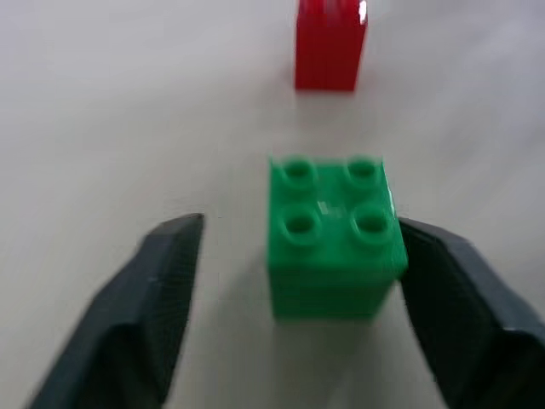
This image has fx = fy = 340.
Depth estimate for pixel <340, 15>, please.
~6 in

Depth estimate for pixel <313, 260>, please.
~3 in

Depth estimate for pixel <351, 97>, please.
~7 in

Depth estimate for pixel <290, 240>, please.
~3 in

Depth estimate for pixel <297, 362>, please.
~4 in

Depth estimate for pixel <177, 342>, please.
~3 in

